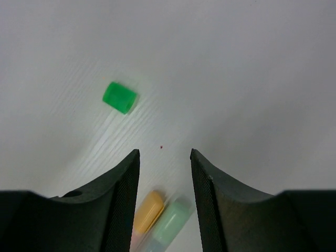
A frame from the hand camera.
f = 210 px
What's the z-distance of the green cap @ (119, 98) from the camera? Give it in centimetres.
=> Around 22.5 centimeters.
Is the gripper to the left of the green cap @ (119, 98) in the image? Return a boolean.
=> false
